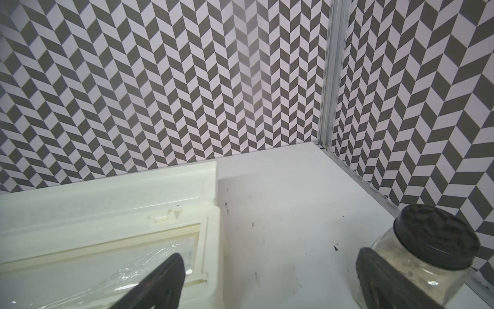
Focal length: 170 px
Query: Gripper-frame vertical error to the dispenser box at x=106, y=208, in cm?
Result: 10.4 down
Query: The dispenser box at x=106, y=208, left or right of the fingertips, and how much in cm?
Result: 24.1 left
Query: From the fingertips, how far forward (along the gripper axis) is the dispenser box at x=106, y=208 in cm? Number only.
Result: 15.1
